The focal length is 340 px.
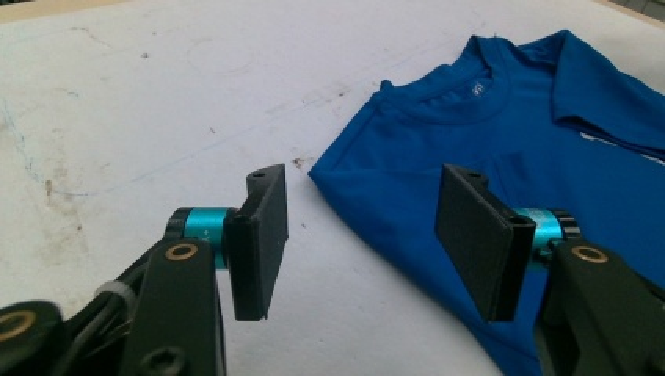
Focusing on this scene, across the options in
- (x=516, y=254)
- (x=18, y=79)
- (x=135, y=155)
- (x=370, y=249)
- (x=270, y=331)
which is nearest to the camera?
(x=516, y=254)

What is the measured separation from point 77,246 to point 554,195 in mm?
259

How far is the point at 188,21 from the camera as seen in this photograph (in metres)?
0.293

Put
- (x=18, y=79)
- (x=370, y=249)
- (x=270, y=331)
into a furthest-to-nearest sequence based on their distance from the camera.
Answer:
1. (x=18, y=79)
2. (x=370, y=249)
3. (x=270, y=331)

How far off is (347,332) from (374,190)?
0.239ft

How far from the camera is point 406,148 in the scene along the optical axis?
216mm

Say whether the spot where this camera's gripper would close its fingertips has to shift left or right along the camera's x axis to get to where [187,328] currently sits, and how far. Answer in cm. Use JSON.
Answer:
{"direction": "left", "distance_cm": 3.2}

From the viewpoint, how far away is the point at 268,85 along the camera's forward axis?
0.247 m

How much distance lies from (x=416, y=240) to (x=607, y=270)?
102 millimetres

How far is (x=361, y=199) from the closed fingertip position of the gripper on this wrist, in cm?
6.5

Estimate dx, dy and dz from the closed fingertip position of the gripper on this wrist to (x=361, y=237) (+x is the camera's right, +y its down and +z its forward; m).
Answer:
(0.005, 0.023, 0.062)

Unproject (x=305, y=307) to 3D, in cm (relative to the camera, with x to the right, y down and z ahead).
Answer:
(-1.2, 5.2, 14.9)

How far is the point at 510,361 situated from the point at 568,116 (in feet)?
0.671

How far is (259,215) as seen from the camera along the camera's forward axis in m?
0.081

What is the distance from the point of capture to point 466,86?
266 mm

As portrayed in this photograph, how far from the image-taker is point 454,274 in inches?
6.21

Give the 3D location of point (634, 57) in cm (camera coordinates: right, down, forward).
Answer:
(31.2, -13.6, 35.0)

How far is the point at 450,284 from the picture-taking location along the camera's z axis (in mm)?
155

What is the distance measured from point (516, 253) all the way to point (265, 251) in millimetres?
59

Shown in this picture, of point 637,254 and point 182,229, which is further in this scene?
point 637,254

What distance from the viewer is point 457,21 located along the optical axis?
1.162 feet

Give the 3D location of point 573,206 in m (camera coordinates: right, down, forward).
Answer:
(0.145, 0.011, 0.203)

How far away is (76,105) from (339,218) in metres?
0.181

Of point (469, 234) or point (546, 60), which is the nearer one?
point (469, 234)

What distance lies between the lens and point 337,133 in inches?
8.77

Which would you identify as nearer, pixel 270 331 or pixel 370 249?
pixel 270 331

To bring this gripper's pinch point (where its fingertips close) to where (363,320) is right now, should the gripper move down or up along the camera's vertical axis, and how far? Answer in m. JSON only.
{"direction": "down", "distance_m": 0.056}
